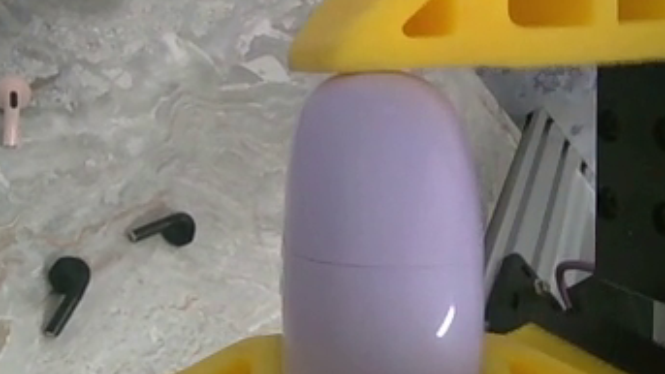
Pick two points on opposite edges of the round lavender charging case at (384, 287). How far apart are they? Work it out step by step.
Real size ~ 1.9 cm
Edge pixels: (282, 287), (483, 287)
Size in the image = 483 - 282 = 201 px
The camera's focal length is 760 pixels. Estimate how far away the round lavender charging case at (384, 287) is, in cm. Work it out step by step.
Depth = focal length * real size / size in the image = 760 * 1.9 / 201 = 7.2 cm
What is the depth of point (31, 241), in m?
0.316
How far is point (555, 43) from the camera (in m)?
0.086
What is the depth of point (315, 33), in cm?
8.7
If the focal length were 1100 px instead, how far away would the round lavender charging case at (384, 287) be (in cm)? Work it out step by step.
Depth = focal length * real size / size in the image = 1100 * 1.9 / 201 = 10.4 cm
